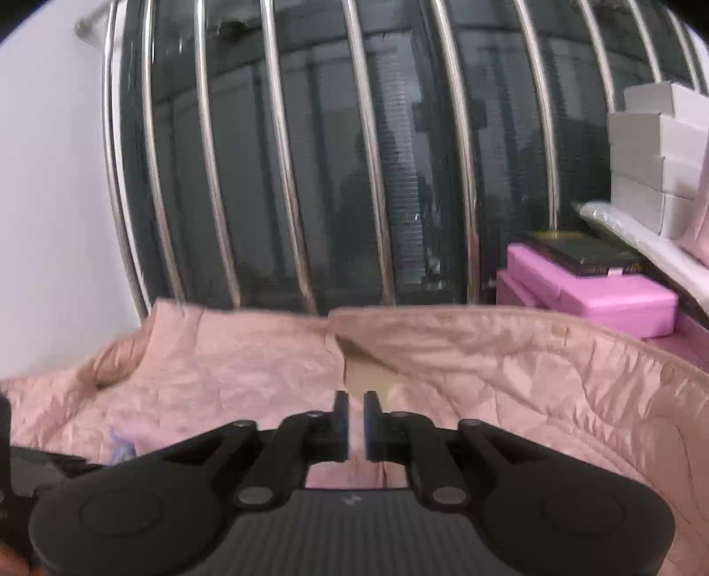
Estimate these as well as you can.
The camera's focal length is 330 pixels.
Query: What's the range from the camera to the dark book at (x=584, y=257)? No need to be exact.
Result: 11 inches
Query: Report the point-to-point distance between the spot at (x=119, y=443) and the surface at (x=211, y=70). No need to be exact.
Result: 23 inches
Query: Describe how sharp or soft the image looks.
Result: The image looks rather soft and hazy, with smeared fine detail.
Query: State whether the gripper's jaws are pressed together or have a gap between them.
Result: The gripper's jaws have a narrow gap between them.
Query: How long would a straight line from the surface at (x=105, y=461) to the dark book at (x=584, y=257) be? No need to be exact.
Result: 23 inches
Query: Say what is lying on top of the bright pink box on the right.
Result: A flat, dark, book-like object is lying on top of the pink box.
